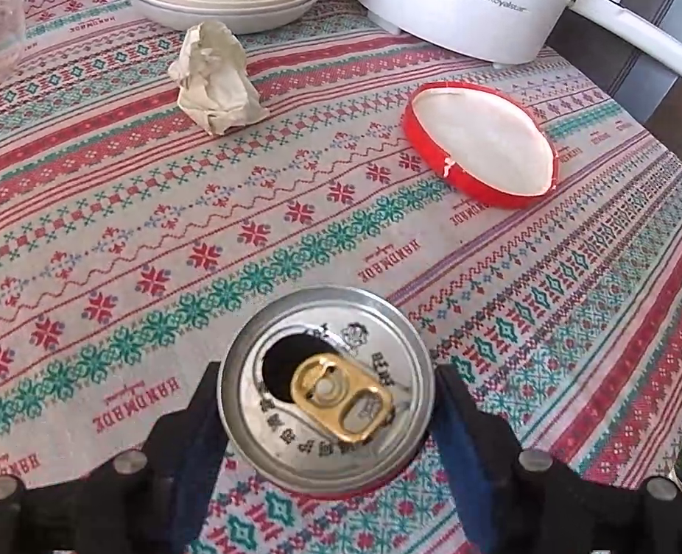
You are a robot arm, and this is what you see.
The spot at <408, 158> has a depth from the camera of 28.1 cm.
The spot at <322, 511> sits 16.3 cm from the camera.
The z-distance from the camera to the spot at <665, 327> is 25.5 cm.
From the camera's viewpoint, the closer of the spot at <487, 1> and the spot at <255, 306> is the spot at <255, 306>.
